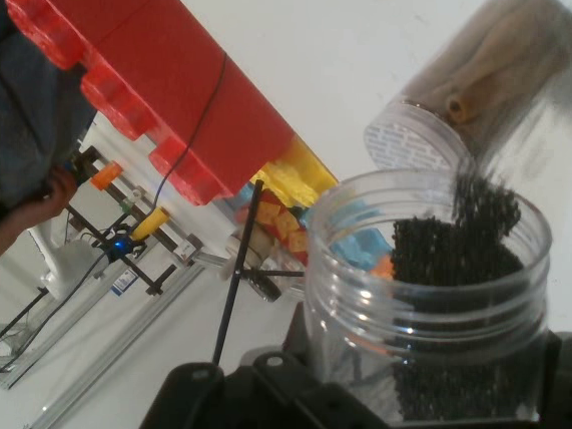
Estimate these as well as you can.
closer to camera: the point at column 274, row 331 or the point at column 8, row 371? the point at column 274, row 331
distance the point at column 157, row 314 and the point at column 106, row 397 0.40m
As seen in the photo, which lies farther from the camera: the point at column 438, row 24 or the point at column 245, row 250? the point at column 245, row 250
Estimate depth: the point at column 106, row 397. 2.48m
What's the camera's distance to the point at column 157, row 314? 2.67m
